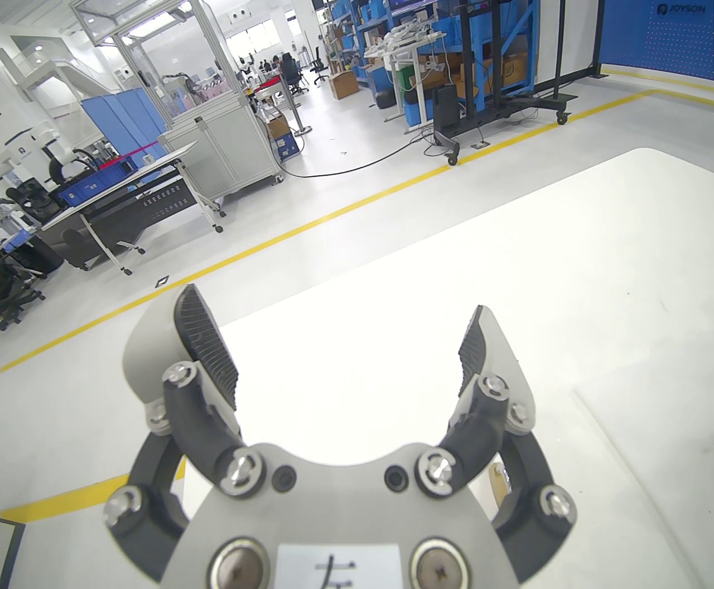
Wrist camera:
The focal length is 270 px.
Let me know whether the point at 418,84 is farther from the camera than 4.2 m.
No
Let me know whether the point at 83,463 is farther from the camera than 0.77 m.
Yes
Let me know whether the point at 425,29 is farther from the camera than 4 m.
No
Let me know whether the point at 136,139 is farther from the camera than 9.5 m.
No
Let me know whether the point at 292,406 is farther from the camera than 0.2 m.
Yes
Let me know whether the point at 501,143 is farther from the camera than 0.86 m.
Yes
